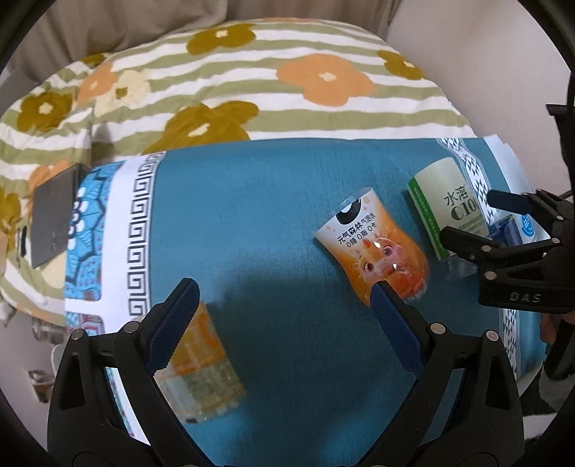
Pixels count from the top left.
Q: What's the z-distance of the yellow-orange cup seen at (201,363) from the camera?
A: 10.5 cm
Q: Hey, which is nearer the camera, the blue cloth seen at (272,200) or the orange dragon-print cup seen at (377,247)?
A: The orange dragon-print cup
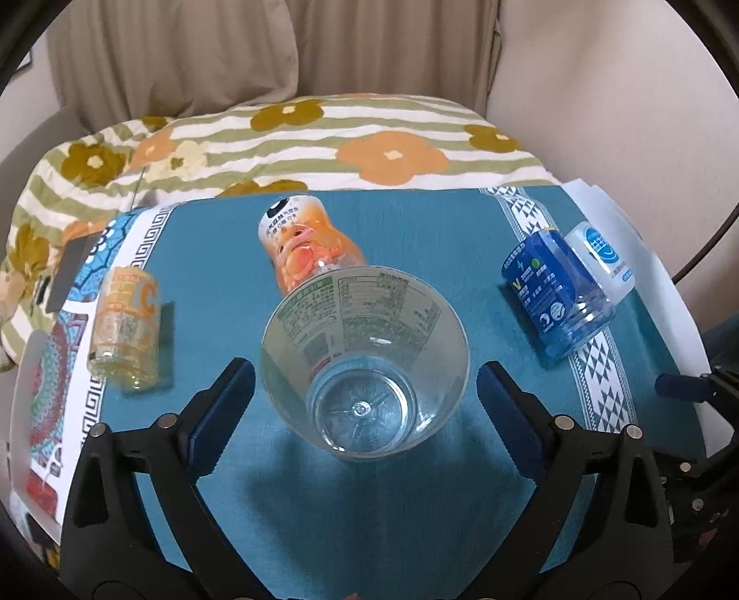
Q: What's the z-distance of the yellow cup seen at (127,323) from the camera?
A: 14.0 cm
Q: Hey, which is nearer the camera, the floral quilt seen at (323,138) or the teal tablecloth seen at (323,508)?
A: The teal tablecloth
